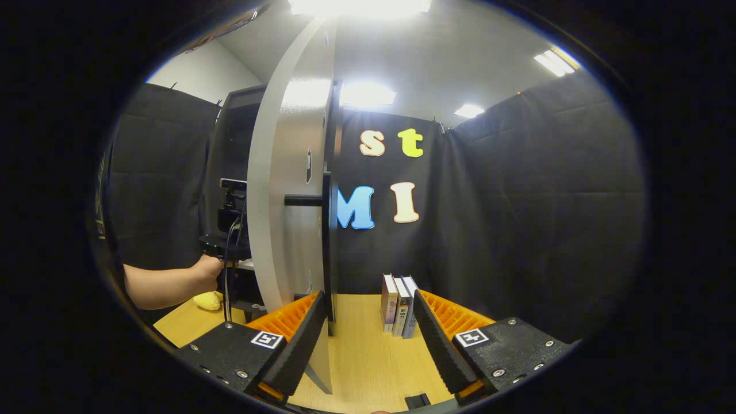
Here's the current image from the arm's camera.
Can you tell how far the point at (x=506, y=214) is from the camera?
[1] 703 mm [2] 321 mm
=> [1]
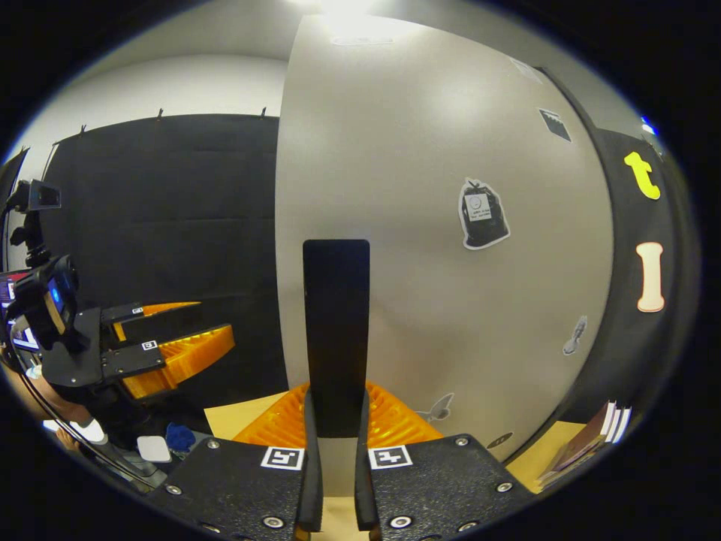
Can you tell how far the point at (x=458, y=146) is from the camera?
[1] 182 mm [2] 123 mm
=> [2]
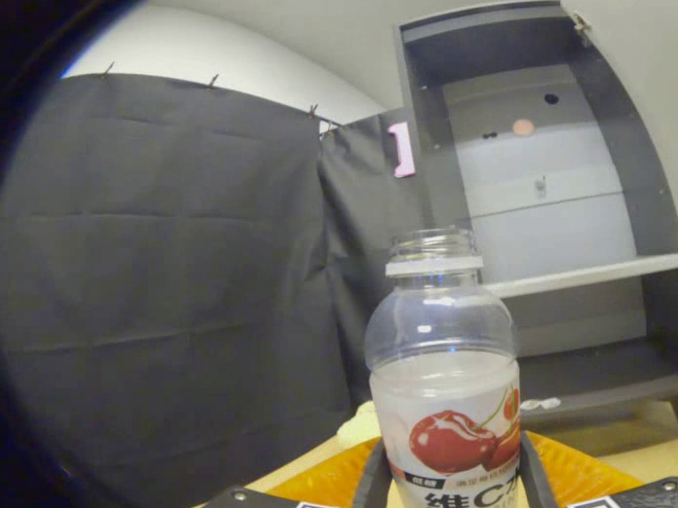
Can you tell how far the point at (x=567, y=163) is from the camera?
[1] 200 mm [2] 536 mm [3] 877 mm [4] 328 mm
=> [2]
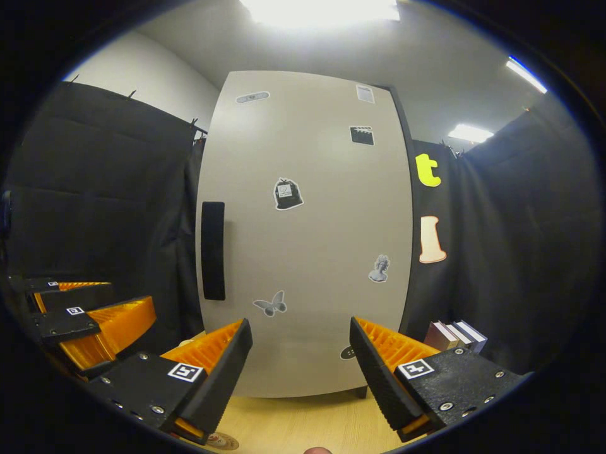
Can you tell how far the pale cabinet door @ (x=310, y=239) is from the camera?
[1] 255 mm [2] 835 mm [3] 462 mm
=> [1]
